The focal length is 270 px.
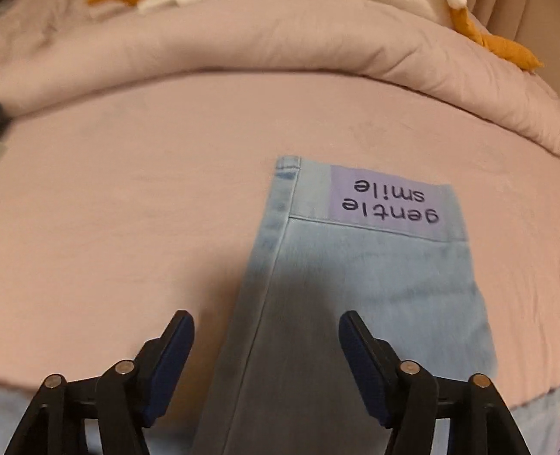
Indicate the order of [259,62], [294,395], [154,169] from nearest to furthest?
[294,395] → [154,169] → [259,62]

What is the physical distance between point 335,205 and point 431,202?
0.09m

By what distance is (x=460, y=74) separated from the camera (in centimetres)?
22.2

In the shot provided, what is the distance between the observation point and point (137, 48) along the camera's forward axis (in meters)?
0.19

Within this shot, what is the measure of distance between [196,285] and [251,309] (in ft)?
0.11

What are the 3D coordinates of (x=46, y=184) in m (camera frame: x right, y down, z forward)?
(-0.212, -0.045, 0.170)

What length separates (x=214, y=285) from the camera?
0.14 metres

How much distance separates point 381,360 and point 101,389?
3.53 inches

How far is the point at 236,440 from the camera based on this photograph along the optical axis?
9.8 centimetres

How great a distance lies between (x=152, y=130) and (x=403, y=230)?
21.9 cm

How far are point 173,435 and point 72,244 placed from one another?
0.473 ft

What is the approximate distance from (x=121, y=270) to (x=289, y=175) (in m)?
0.13

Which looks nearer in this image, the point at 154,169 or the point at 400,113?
the point at 154,169

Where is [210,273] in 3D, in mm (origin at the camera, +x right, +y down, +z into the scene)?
(-40, 26, 148)

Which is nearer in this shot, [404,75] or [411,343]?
[411,343]

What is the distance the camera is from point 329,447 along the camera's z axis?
100mm

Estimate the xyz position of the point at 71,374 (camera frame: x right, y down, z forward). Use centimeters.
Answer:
(-12.6, 8.7, 10.4)

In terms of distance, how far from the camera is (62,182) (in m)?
0.17

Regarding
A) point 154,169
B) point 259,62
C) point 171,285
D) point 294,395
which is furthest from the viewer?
point 259,62

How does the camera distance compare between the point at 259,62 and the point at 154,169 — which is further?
the point at 259,62

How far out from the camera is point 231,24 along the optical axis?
0.20m

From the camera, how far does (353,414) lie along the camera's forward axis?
0.364ft

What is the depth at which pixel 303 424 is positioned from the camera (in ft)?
0.35
